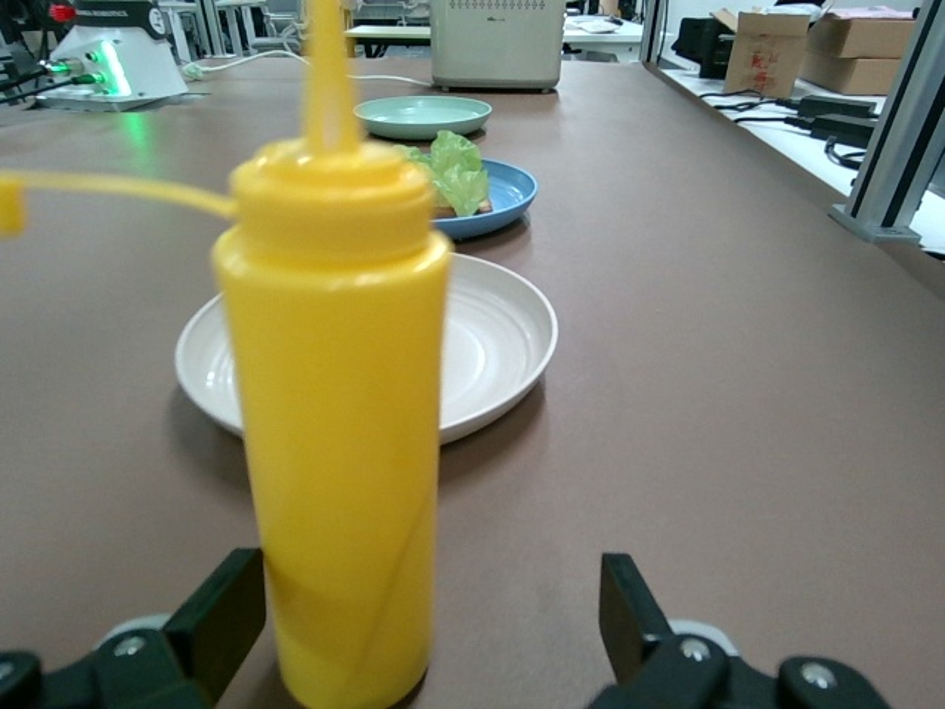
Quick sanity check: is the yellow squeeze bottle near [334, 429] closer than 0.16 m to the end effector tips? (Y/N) Y
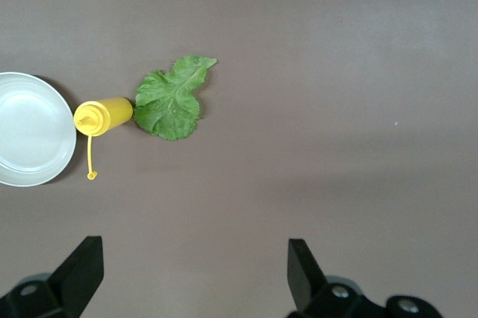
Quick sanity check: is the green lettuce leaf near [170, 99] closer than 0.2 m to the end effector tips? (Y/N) N
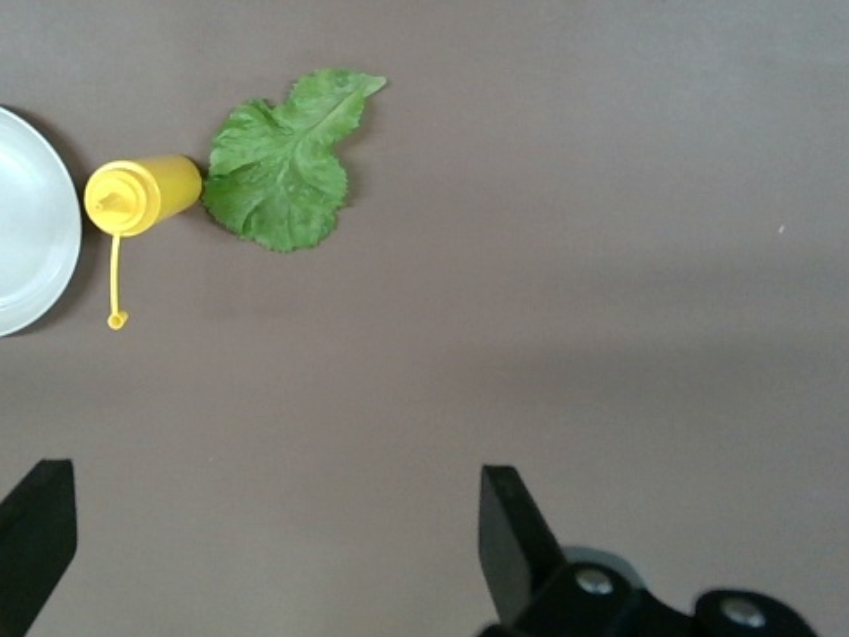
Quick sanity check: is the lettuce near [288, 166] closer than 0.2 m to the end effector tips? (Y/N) N
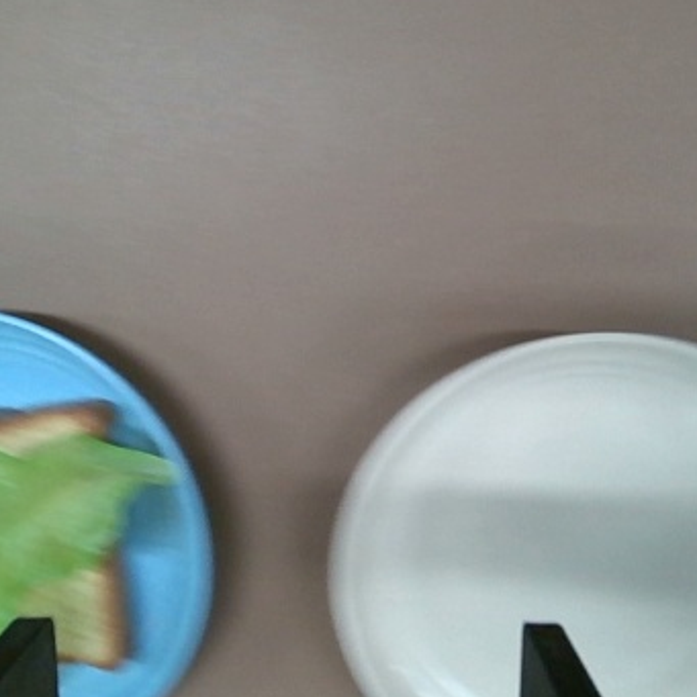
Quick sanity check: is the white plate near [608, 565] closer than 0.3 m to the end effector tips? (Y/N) Y
